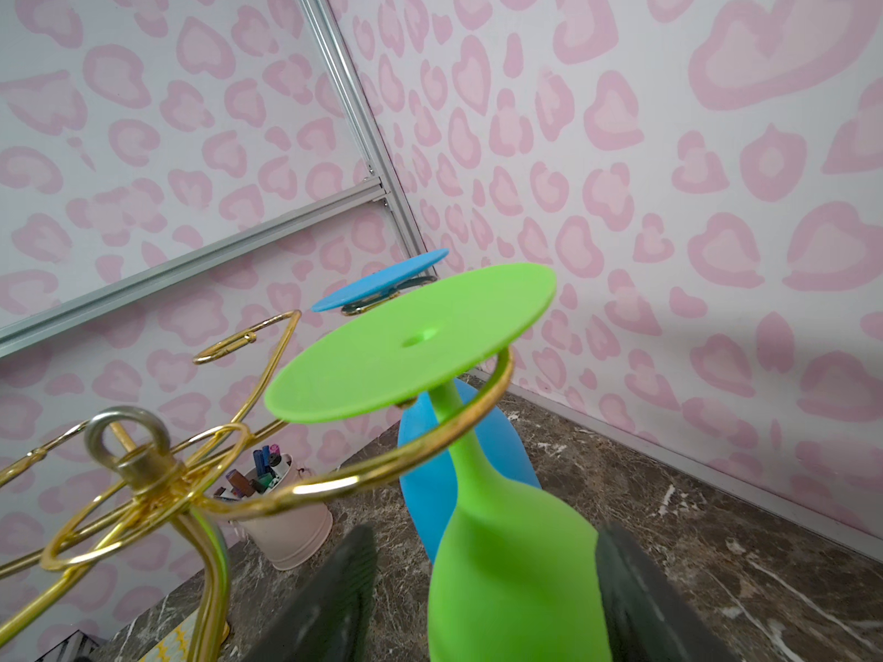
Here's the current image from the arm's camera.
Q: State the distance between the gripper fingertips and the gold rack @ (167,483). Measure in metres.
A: 0.097 m.
